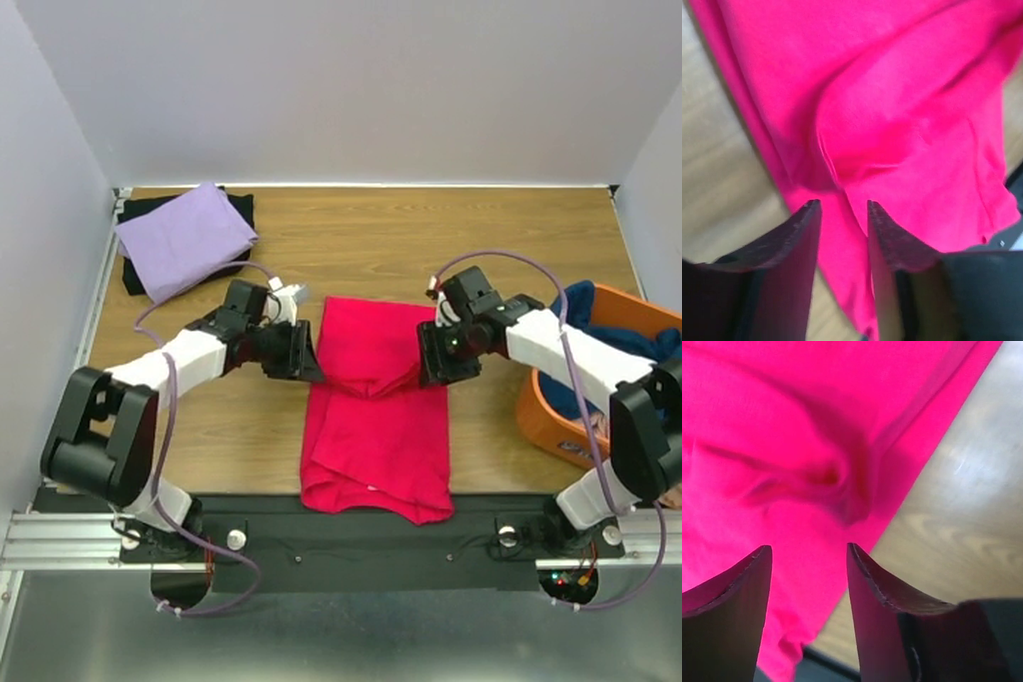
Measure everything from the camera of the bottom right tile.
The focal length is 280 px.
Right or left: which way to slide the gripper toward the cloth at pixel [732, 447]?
Should be left.
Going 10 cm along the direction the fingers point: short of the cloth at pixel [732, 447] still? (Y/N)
N
